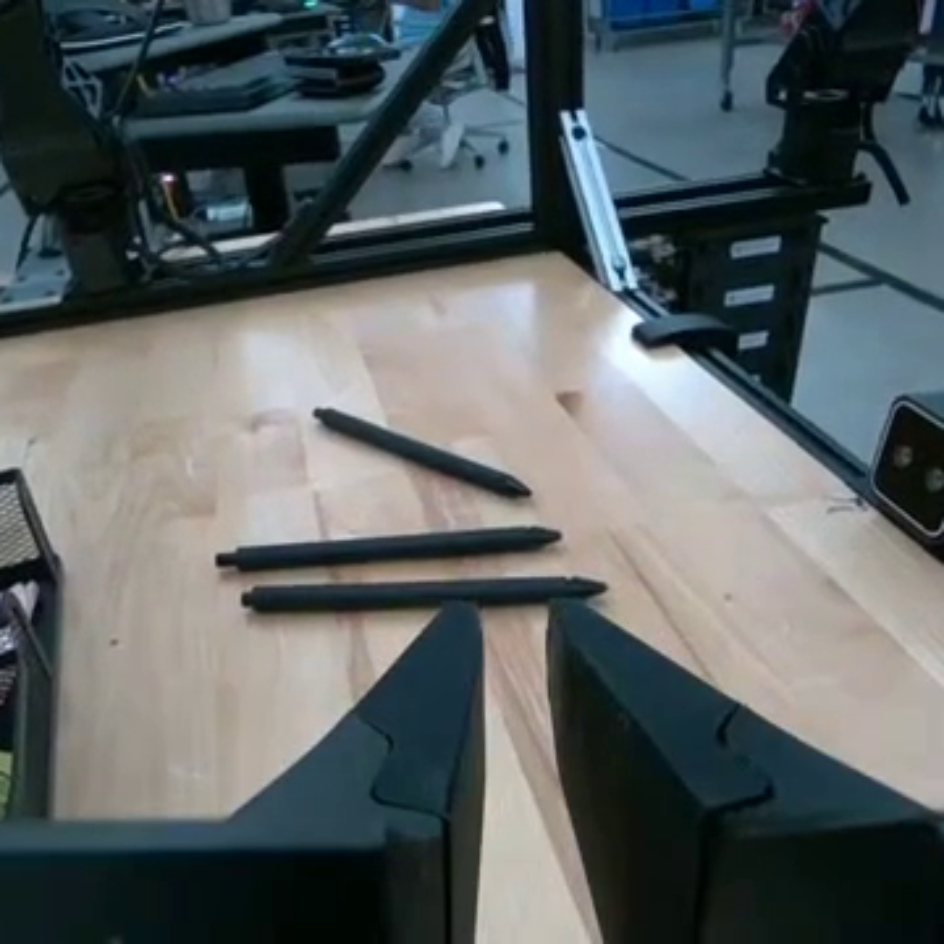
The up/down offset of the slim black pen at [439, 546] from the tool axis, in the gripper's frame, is 8.8 centimetres down.
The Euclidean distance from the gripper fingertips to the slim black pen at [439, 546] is 23.8 centimetres.
